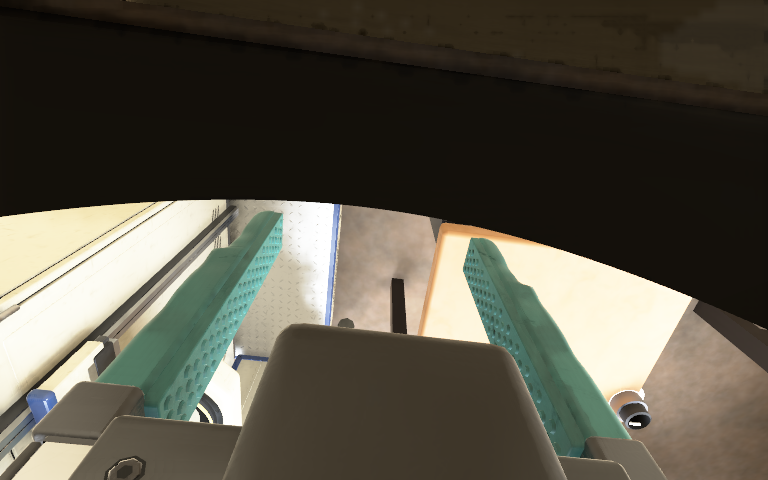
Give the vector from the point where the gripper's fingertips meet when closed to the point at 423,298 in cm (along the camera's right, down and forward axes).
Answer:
(16.0, 23.1, 134.7)

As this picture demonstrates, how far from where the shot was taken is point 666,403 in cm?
174.2

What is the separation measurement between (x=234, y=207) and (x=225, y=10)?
20.46 inches

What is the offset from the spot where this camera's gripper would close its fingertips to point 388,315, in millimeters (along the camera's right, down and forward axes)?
(22, 305, 1384)

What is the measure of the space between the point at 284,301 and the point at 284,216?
0.32 meters

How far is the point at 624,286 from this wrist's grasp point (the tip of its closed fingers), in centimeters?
54.9

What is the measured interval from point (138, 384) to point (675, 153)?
10.1 centimetres

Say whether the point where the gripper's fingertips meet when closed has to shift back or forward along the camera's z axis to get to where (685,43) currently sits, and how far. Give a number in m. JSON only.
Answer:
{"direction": "forward", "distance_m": 0.219}

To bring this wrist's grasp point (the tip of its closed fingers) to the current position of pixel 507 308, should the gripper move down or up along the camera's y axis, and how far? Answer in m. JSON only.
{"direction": "down", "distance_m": 0.020}

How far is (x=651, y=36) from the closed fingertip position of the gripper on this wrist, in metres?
0.39

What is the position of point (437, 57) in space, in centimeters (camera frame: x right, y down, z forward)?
(16.0, -54.7, 114.8)

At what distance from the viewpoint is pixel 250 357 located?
1.43 m

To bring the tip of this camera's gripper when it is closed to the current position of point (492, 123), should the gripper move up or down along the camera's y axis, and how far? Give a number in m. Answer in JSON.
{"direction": "up", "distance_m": 0.019}

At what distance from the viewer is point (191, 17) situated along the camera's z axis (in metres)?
1.11

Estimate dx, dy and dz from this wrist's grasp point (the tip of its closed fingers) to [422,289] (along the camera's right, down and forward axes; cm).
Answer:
(15.4, 19.3, 132.9)

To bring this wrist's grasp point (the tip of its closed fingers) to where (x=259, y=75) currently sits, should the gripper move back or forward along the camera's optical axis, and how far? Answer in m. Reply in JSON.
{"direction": "back", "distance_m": 0.082}

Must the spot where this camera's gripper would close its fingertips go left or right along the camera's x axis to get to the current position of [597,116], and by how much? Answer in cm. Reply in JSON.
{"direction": "right", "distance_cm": 6.5}

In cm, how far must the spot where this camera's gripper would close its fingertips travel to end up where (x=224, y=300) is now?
7.8

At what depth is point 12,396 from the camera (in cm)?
49.5

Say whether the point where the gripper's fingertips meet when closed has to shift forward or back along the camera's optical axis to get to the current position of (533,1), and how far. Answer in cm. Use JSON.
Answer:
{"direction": "forward", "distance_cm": 11.9}
